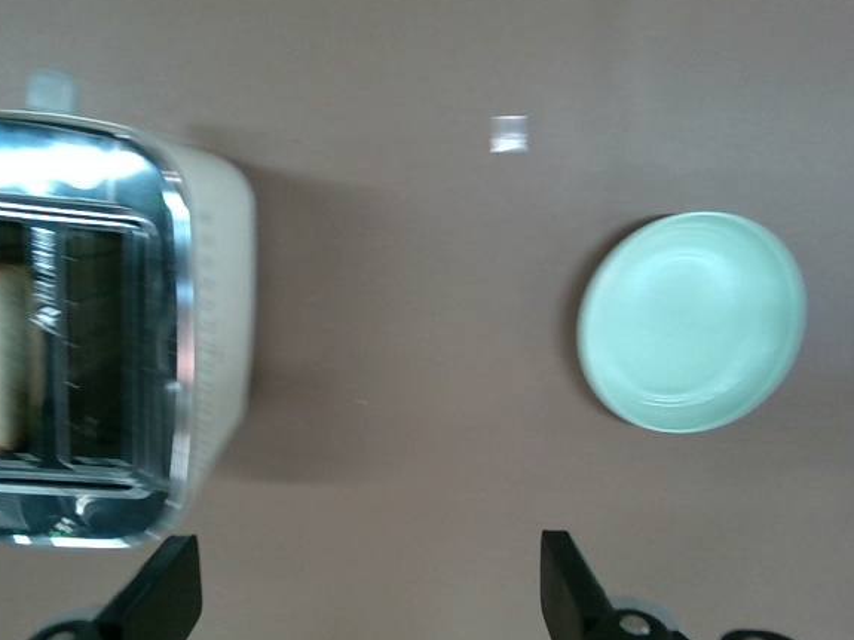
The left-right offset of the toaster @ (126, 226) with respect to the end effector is 14.0 cm to the left.
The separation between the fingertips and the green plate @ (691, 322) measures 44.9 cm.
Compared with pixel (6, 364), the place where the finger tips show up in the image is lower.
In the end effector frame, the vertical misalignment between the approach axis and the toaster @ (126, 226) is 10.4 cm up.
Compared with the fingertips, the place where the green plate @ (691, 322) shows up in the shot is higher.
